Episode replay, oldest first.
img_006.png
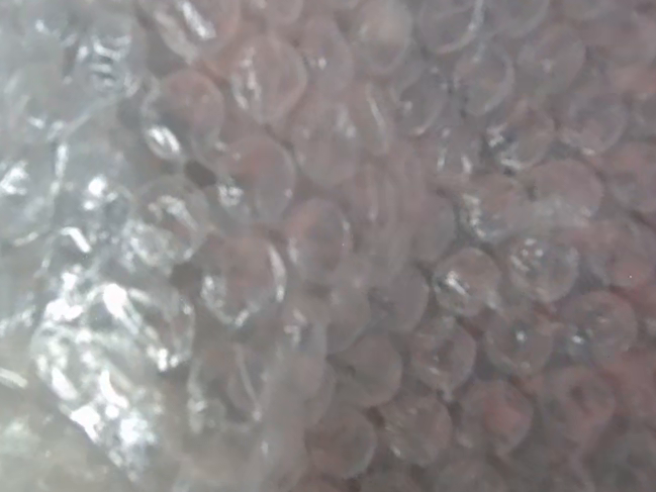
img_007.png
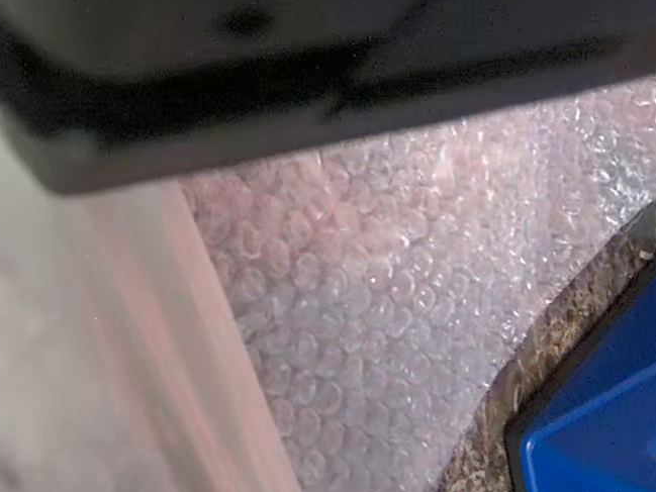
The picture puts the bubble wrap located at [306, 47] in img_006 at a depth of 93 mm.
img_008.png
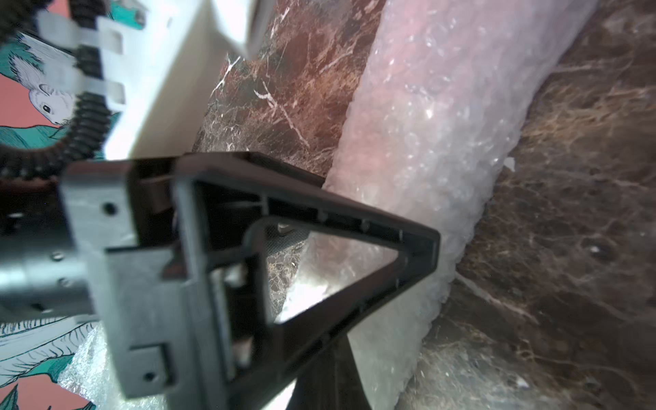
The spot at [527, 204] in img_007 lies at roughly 268 mm from the camera.
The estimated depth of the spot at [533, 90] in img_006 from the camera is 100 mm.
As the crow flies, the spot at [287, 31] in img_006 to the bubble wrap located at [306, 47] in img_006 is 3 mm.
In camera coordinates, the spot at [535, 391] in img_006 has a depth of 110 mm.
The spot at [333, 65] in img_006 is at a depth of 94 mm.
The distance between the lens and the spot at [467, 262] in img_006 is 104 mm.
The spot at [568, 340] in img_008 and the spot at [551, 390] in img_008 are 21 mm apart.
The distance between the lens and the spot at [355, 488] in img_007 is 220 mm.
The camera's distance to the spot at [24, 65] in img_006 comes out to 90 mm.
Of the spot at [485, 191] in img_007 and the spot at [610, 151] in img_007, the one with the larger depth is the spot at [610, 151] in img_007.
